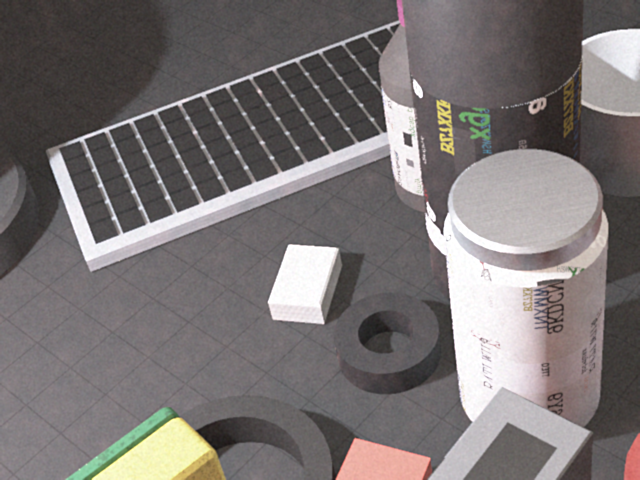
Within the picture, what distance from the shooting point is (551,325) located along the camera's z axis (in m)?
0.496

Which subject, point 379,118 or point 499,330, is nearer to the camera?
point 499,330

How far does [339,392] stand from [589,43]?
27.3 cm

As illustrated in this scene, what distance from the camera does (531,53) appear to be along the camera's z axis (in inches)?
19.91

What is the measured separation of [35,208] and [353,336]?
0.265 meters

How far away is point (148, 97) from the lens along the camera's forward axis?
2.768 ft

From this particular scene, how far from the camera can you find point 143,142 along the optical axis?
77.6 centimetres

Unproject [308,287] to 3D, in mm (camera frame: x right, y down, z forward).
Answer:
(-7, 28, 649)

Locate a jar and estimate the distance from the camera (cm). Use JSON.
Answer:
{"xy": [528, 281], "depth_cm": 47.7}

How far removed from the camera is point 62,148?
785 millimetres

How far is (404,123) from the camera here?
66.0cm

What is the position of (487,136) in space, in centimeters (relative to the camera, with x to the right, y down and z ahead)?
(8.3, -5.1, 53.9)

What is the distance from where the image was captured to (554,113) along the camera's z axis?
21.15 inches

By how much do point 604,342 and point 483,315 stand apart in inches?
5.43

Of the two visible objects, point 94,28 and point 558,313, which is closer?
point 558,313

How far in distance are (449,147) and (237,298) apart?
18.9 centimetres

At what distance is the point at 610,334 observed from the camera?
61.3 centimetres

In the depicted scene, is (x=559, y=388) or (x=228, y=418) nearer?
(x=559, y=388)
